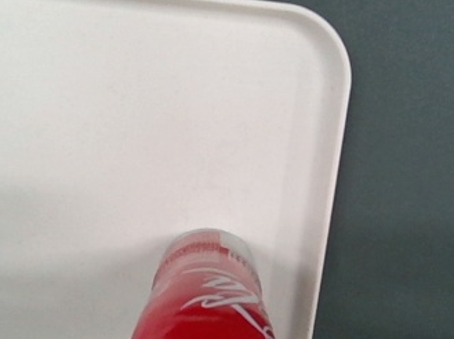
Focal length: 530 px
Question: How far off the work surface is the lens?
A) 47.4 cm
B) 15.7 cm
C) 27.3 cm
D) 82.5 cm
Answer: C

